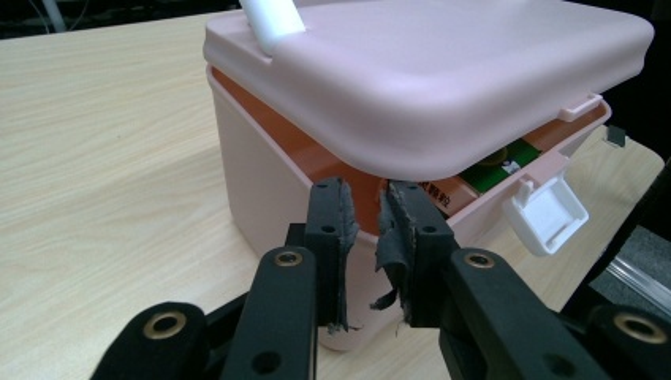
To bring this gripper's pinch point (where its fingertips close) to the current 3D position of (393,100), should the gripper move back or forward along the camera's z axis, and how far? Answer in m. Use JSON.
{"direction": "back", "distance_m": 0.021}

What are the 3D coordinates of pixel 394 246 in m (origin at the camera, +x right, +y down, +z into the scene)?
(0.014, 0.014, 0.084)

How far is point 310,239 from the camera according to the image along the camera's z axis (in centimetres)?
7.6

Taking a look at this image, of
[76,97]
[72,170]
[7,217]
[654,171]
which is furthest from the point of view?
[654,171]

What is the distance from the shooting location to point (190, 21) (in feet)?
1.702

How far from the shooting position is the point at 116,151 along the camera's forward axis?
0.310m

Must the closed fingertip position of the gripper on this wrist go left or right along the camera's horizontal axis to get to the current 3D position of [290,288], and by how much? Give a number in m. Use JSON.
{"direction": "left", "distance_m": 0.018}

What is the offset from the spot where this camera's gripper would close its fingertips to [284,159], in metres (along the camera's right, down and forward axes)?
(-0.030, -0.020, 0.022)

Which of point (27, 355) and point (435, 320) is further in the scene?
point (27, 355)

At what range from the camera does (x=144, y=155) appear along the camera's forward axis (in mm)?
311

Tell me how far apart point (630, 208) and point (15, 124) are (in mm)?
609

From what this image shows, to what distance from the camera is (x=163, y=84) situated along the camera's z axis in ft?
1.289

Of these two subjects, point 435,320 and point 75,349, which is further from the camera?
point 75,349

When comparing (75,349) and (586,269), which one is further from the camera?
(586,269)

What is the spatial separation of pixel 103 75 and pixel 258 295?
44.1 cm

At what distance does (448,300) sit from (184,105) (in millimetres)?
369

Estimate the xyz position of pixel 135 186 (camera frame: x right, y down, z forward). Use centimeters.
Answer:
(-16.7, -0.4, 28.5)

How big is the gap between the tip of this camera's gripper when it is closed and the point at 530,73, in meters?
0.077

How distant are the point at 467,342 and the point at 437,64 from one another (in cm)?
7.9

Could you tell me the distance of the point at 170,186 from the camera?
0.954 feet

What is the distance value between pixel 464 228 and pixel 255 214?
122 millimetres

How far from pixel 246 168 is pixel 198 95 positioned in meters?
0.239

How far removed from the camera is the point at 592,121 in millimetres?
220

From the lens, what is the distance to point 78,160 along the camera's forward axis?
11.64 inches

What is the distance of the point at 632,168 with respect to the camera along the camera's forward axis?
40.6 cm

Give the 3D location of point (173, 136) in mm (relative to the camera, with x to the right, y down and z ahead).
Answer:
(-158, -52, 334)

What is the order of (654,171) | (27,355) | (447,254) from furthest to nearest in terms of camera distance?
(654,171) > (27,355) > (447,254)
